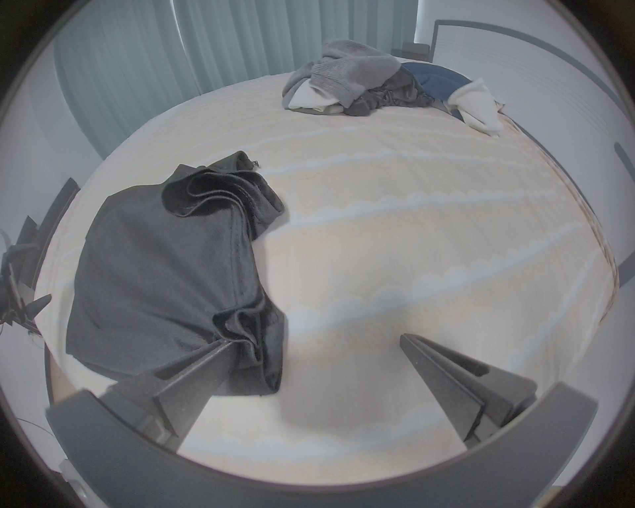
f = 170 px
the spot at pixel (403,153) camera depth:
18 cm
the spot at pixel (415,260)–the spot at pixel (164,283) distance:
18 cm
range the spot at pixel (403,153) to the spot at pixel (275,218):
17 cm
